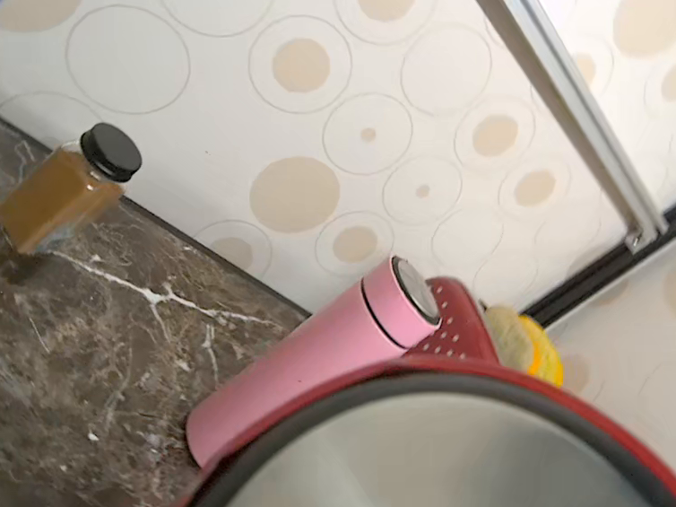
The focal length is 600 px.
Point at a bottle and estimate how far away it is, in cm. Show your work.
Location: (72, 187)
Endpoints: (6, 233), (133, 142)
Apparent span = sqrt((133 - 6)**2 + (233 - 142)**2) = 156 px
Real span ~ 11.2 cm
Distance from the camera = focal length * real span / apparent span = 600 * 11.2 / 156 = 43.1 cm
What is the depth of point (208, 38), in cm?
57.4
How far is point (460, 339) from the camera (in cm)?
65.8
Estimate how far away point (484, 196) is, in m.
0.80
